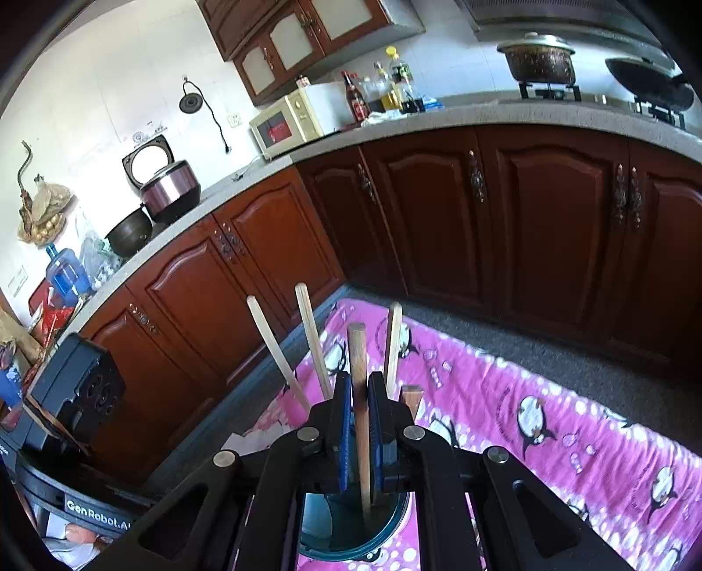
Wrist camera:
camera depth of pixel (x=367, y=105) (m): 0.915
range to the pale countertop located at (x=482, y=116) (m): 0.462
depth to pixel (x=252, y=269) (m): 1.062
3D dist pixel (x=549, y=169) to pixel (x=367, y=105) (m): 0.828
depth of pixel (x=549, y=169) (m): 0.448
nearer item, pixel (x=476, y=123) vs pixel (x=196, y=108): pixel (x=476, y=123)
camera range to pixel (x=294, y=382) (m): 0.191
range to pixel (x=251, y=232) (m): 1.012
